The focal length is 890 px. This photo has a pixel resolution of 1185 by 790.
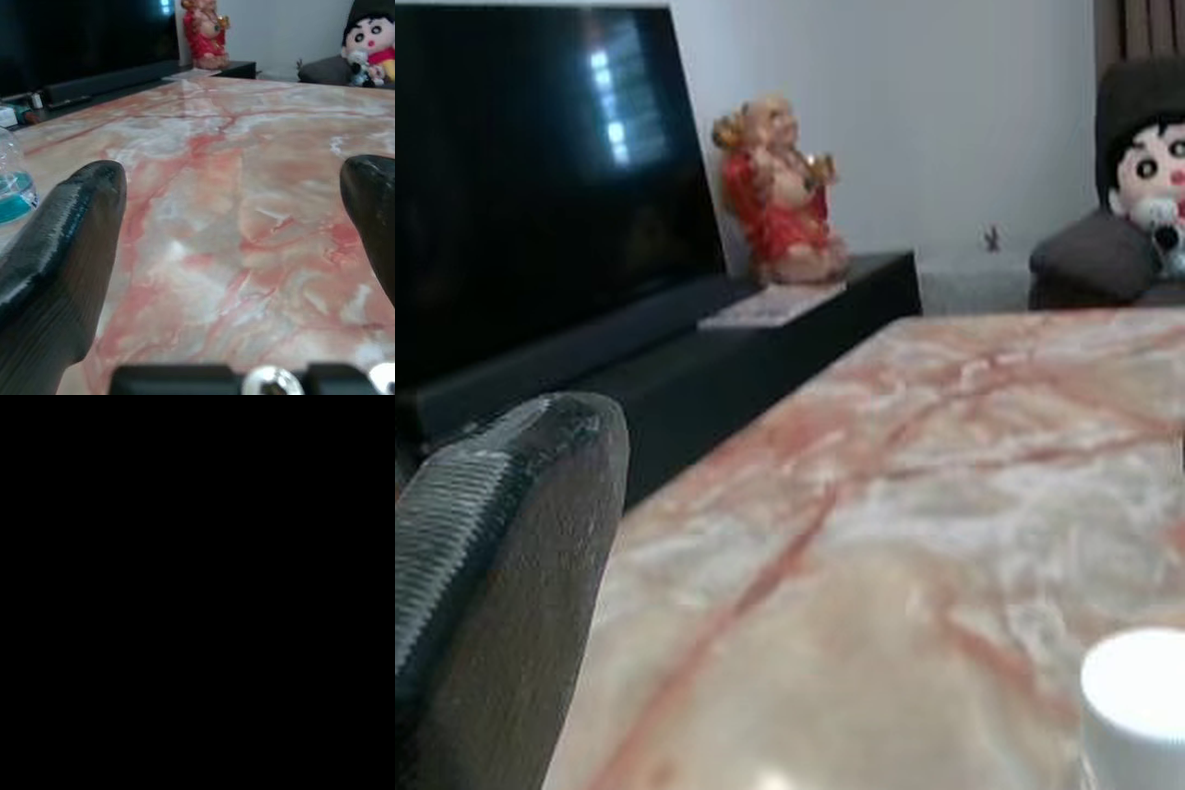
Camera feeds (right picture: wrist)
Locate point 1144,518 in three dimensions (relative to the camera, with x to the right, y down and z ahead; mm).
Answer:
(184, 64, 457)

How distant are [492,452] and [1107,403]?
588mm

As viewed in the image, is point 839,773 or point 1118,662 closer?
point 1118,662

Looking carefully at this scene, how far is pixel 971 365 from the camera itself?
749mm

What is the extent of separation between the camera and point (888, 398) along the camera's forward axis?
712 millimetres

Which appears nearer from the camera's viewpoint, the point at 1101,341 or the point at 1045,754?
the point at 1045,754

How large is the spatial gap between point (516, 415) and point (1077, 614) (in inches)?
13.88

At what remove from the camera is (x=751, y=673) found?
16.00 inches

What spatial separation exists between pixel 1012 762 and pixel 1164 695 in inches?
7.42

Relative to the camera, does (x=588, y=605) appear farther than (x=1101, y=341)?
No

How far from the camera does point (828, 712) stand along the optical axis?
0.37 m

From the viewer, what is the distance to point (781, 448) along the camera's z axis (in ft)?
2.15

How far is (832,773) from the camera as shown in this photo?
1.103 feet

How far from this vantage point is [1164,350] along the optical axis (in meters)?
0.69

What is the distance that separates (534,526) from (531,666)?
0.01 metres

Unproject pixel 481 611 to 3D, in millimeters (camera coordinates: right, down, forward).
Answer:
(-22, 15, 64)

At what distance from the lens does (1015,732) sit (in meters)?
0.33

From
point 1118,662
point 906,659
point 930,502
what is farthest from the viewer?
point 930,502

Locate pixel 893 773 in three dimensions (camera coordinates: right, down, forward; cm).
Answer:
(3.8, 13.8, 32.9)

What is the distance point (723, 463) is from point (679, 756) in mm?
301

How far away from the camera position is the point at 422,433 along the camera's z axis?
1303 millimetres

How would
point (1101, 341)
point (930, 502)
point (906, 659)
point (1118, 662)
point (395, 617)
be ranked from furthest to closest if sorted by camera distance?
1. point (1101, 341)
2. point (930, 502)
3. point (906, 659)
4. point (1118, 662)
5. point (395, 617)

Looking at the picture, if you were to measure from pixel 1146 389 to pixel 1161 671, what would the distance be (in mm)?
502
